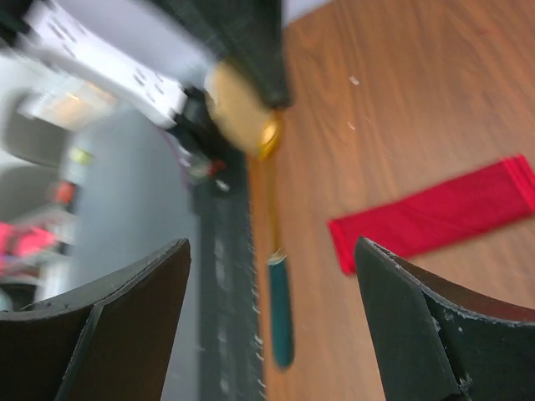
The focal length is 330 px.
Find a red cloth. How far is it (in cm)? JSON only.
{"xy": [483, 200], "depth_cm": 38.2}
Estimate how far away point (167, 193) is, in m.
0.670
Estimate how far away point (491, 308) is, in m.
0.075
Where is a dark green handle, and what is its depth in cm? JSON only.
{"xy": [281, 305], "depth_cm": 18.6}
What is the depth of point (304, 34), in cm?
64.3
